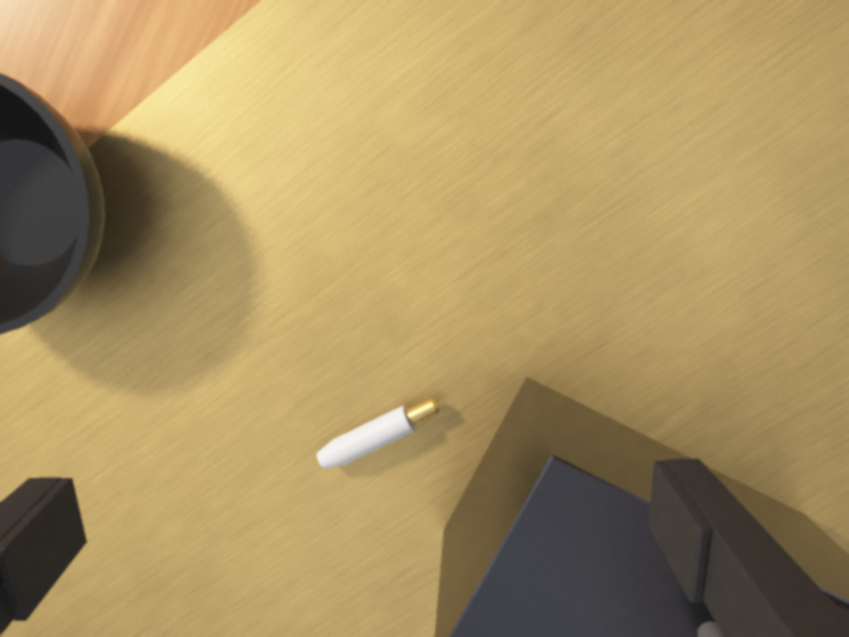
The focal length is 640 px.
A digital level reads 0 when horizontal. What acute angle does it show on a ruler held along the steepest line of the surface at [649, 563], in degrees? 0°
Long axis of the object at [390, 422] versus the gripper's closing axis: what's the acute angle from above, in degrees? 26°
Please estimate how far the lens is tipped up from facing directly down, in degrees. 11°
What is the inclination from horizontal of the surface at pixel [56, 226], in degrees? 0°
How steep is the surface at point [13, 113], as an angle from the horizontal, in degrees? 49°
